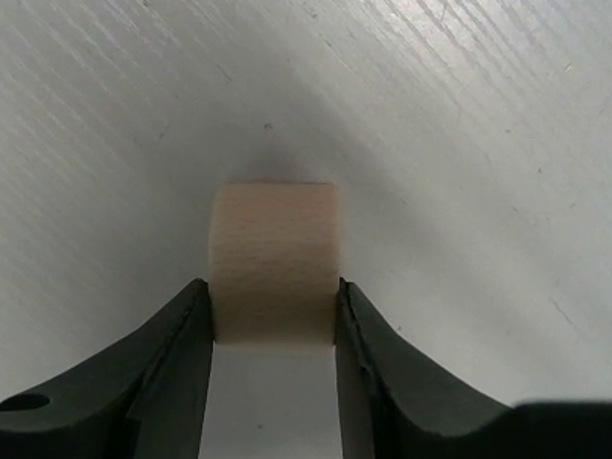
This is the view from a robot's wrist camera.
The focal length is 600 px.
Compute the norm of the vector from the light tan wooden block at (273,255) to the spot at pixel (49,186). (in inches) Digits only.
2.4
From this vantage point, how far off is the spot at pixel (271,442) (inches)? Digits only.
6.8
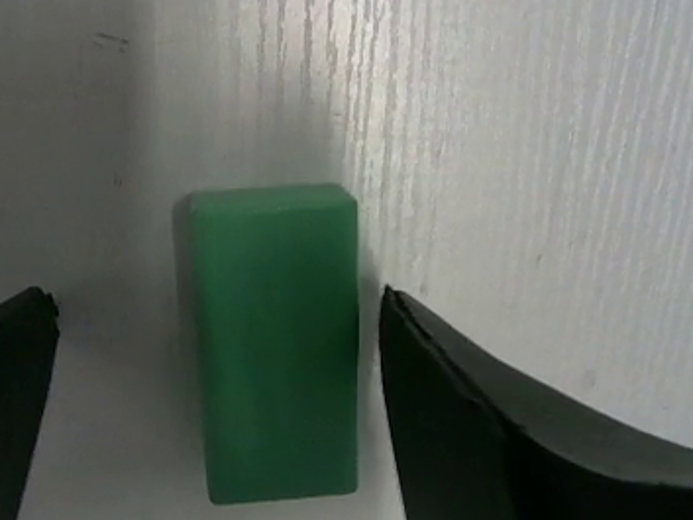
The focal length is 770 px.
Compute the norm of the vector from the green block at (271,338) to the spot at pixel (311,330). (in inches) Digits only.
0.3
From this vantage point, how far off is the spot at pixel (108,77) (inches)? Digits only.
5.3
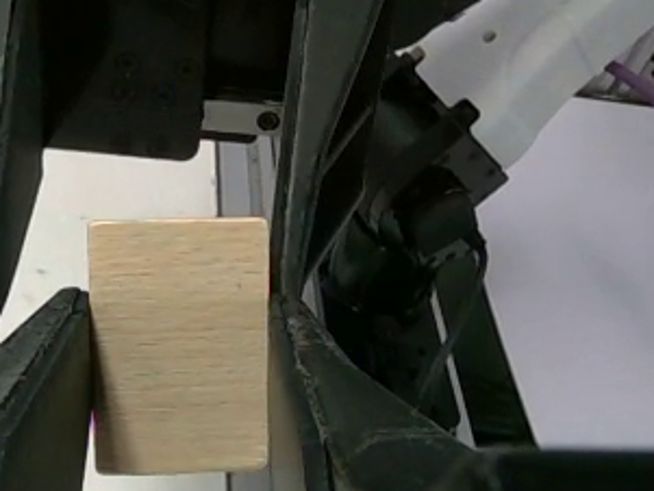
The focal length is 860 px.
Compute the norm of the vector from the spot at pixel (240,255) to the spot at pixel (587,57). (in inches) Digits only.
12.6
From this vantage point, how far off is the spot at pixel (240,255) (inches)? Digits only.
5.5
